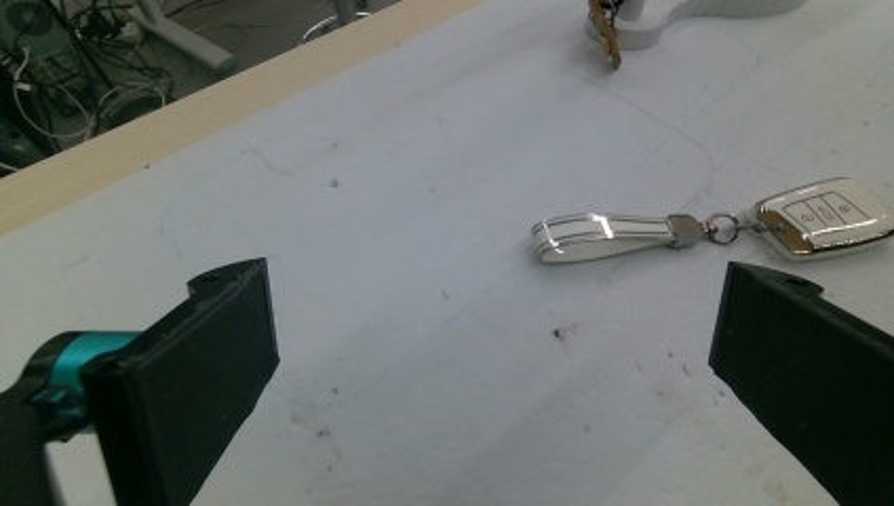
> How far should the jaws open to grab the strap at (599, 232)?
About 0.020 m.
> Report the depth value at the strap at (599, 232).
About 0.230 m.
